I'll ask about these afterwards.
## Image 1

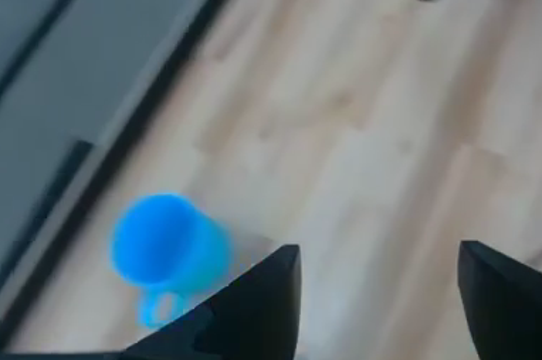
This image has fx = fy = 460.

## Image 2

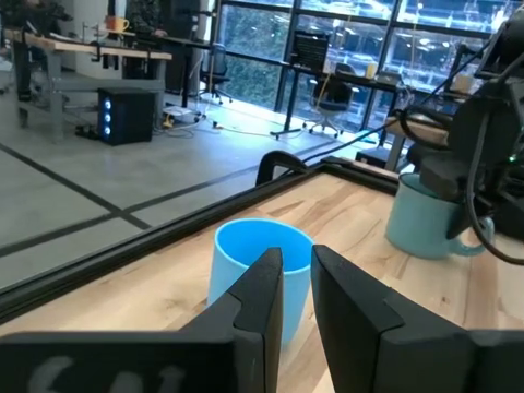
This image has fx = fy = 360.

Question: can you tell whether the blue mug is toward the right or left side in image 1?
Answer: left

